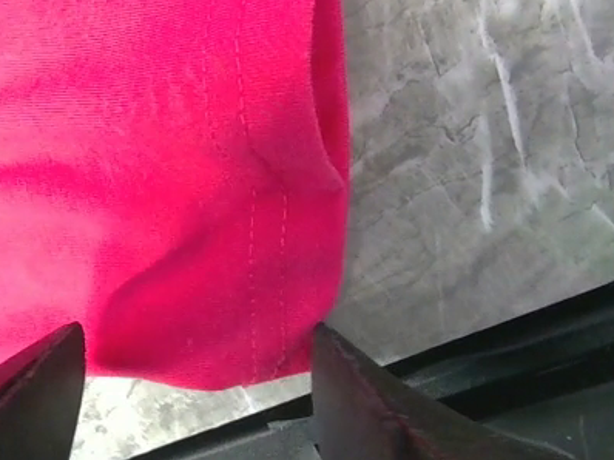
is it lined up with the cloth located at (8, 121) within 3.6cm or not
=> No
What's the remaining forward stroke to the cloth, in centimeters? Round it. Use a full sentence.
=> Measured along the approach axis, the fingertips are short of the cloth by 3cm.
